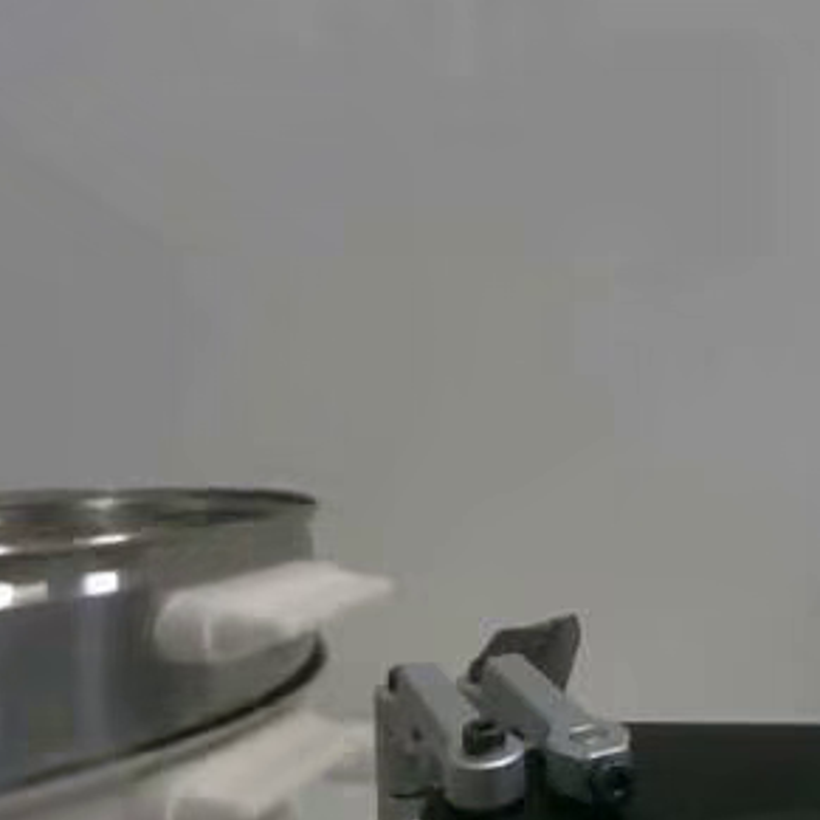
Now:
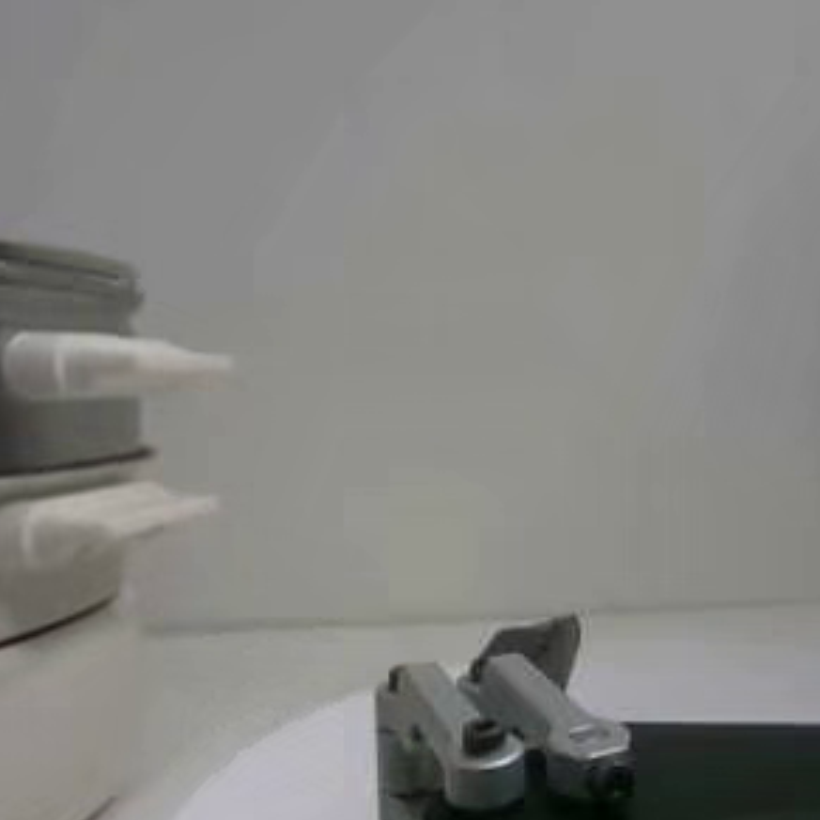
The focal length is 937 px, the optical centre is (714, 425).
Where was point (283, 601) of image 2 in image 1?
hidden
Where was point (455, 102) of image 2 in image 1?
[644, 247]
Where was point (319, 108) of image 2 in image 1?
[513, 258]
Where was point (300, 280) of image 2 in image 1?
[492, 429]
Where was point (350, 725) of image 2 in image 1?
out of view
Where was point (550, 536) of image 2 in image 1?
[737, 701]
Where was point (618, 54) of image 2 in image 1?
[813, 188]
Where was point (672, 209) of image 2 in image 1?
out of view
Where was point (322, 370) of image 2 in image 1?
[511, 520]
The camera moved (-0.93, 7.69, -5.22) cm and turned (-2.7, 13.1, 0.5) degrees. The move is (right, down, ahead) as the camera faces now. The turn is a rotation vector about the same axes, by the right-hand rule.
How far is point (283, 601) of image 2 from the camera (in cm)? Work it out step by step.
In image 1: hidden, so can't triangulate
Depth ~ 66.8 cm
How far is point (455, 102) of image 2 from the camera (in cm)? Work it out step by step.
In image 1: (644, 247)
Lens distortion: small
Corrected for the turn = (644, 247) rotated by (2.7, -13.1, -0.5) degrees = (417, 193)
Disparity in y = 193 - 102 = 91 px
Pixels from centre = 193 - 425 = -232 px
Depth = (focal length * move down - pixels from centre * move ahead) / disparity = (937 * 7.69 - (-232) * (-5.22)) / 91 = (7205.53 - 1211.04) / 91 = 5994.49 / 91 = 65.9 cm
